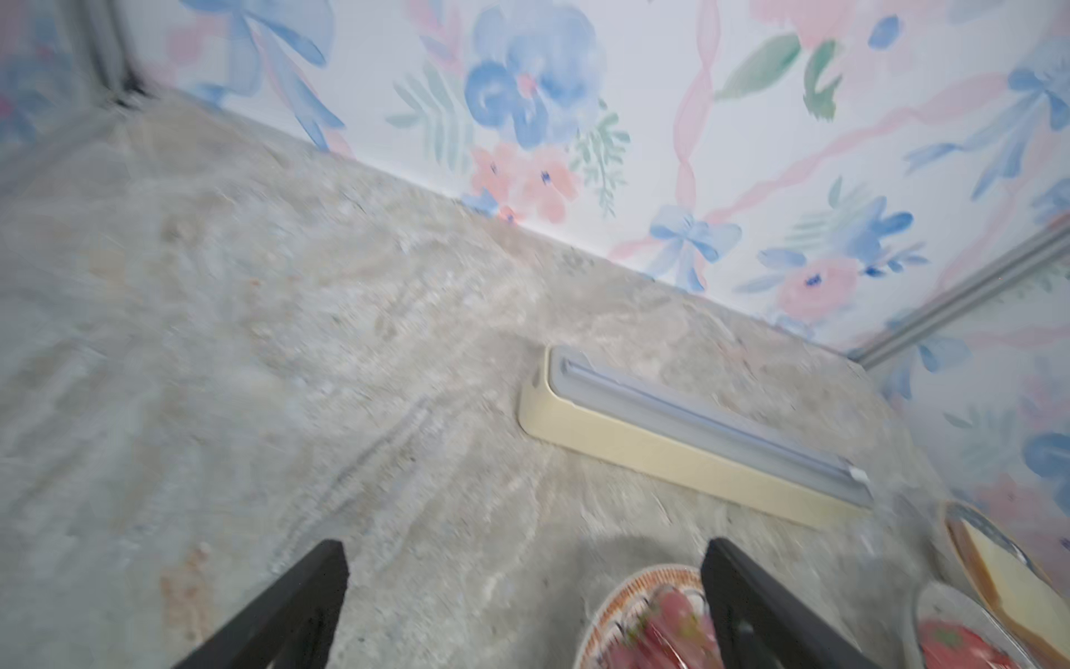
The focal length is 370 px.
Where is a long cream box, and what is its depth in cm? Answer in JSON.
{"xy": [614, 416], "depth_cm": 28.5}
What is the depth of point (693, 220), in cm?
53.8
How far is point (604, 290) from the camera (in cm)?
48.8
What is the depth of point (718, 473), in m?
0.329
